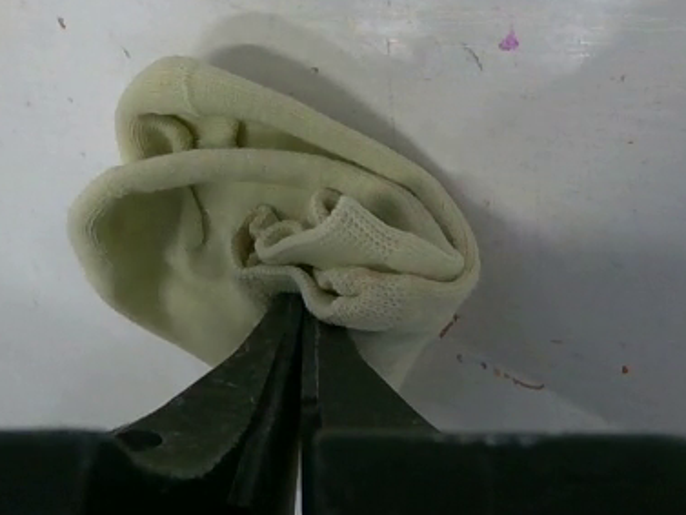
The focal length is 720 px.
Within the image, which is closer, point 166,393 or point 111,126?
point 111,126

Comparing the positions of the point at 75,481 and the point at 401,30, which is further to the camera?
the point at 401,30

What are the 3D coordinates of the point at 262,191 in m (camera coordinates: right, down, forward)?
(-0.017, -0.014, 0.147)

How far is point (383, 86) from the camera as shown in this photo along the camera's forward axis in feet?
0.418

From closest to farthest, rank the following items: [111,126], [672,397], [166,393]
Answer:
[672,397]
[111,126]
[166,393]

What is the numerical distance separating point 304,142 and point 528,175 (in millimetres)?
44

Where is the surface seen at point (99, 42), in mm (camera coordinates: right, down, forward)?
(-61, -53, 174)

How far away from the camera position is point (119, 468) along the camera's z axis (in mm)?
37

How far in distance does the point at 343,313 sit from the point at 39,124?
0.136m

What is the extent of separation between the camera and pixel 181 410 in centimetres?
8.6

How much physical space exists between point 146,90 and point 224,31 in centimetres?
2.0

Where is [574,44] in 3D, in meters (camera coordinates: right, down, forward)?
(0.034, -0.031, 0.103)

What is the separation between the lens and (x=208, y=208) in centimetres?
16.0

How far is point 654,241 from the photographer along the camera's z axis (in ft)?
0.363

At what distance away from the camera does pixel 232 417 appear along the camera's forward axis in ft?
0.274

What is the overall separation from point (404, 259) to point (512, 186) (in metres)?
0.022

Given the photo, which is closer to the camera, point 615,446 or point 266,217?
point 615,446

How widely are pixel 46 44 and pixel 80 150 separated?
0.031m

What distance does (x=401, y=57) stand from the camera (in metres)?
0.122

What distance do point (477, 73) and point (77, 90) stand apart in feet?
0.399

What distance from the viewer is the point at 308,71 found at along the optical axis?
0.137 metres

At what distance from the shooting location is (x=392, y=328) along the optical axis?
5.16 inches

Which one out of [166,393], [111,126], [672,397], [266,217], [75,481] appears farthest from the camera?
[166,393]
